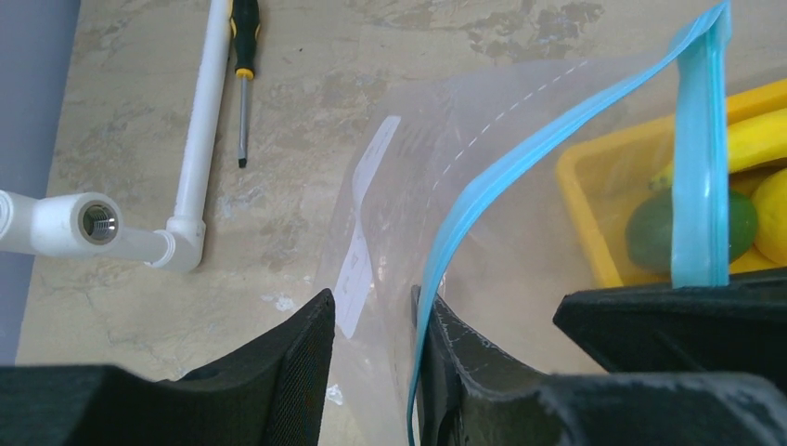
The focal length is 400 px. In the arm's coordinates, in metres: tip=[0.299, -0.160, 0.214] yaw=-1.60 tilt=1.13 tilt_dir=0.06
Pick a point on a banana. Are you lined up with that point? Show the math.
Banana: pixel (758, 134)
Going straight down, the gripper lands at: (431, 319)
Offset right in the picture ≈ 0.227 m
Offset up in the picture ≈ 0.114 m
Picture right, in the arm's axes = (cos(yaw), sin(yaw)) = (cos(-1.60), sin(-1.60)) = (-0.029, -1.000)
Picture up, in the arm's axes = (-sin(yaw), cos(yaw)) = (1.000, -0.029)
Move = offset right × picture right + offset up × picture up = 0.227 × (-0.029, -1.000) + 0.114 × (1.000, -0.029) = (0.107, -0.230) m
New position = tip + move = (0.299, -0.160) + (0.107, -0.230) = (0.406, -0.390) m
Distance to move = √(0.107² + (-0.230)²) = 0.254 m
Lined up (within 0.02 m)? 0.254 ≥ 0.02, so no
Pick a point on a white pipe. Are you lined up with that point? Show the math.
White pipe: pixel (58, 227)
Going straight down, the gripper lands at: (431, 319)
Offset right in the picture ≈ -0.197 m
Offset up in the picture ≈ 0.043 m
Picture right, in the arm's axes = (cos(yaw), sin(yaw)) = (cos(-1.60), sin(-1.60)) = (-0.029, -1.000)
Picture up, in the arm's axes = (-sin(yaw), cos(yaw)) = (1.000, -0.029)
Move = offset right × picture right + offset up × picture up = -0.197 × (-0.029, -1.000) + 0.043 × (1.000, -0.029) = (0.049, 0.196) m
New position = tip + move = (0.299, -0.160) + (0.049, 0.196) = (0.348, 0.036) m
Distance to move = √(0.049² + 0.196²) = 0.202 m
Lined up (within 0.02 m)? 0.202 ≥ 0.02, so no
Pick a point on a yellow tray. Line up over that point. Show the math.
Yellow tray: pixel (608, 166)
Going straight down, the gripper lands at: (431, 319)
Offset right in the picture ≈ 0.140 m
Offset up in the picture ≈ 0.108 m
Picture right, in the arm's axes = (cos(yaw), sin(yaw)) = (cos(-1.60), sin(-1.60)) = (-0.029, -1.000)
Picture up, in the arm's axes = (-sin(yaw), cos(yaw)) = (1.000, -0.029)
Move = offset right × picture right + offset up × picture up = 0.140 × (-0.029, -1.000) + 0.108 × (1.000, -0.029) = (0.104, -0.143) m
New position = tip + move = (0.299, -0.160) + (0.104, -0.143) = (0.403, -0.303) m
Distance to move = √(0.104² + (-0.143)²) = 0.177 m
Lined up to begin with (within 0.02 m)? 0.177 ≥ 0.02, so no
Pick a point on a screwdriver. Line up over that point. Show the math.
Screwdriver: pixel (244, 39)
Going straight down, the gripper lands at: (431, 319)
Offset right in the picture ≈ -0.188 m
Offset up in the picture ≈ 0.284 m
Picture right, in the arm's axes = (cos(yaw), sin(yaw)) = (cos(-1.60), sin(-1.60)) = (-0.029, -1.000)
Picture up, in the arm's axes = (-sin(yaw), cos(yaw)) = (1.000, -0.029)
Move = offset right × picture right + offset up × picture up = -0.188 × (-0.029, -1.000) + 0.284 × (1.000, -0.029) = (0.289, 0.180) m
New position = tip + move = (0.299, -0.160) + (0.289, 0.180) = (0.588, 0.020) m
Distance to move = √(0.289² + 0.180²) = 0.340 m
Lined up to begin with (within 0.02 m)? 0.340 ≥ 0.02, so no
